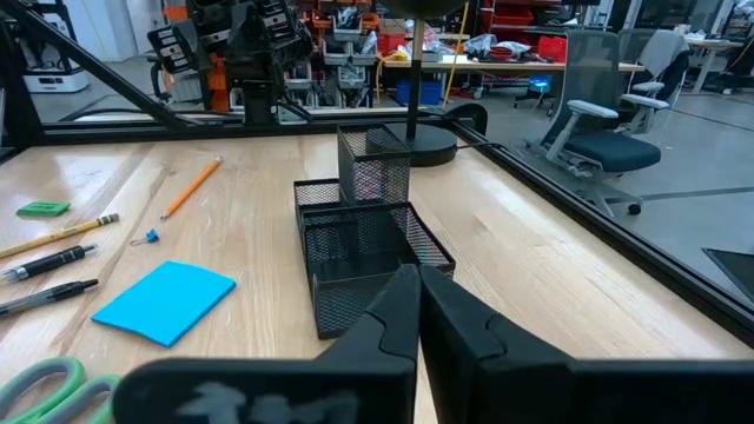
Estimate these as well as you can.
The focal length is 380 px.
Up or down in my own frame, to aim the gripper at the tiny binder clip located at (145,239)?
down

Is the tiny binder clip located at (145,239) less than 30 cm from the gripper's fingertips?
no

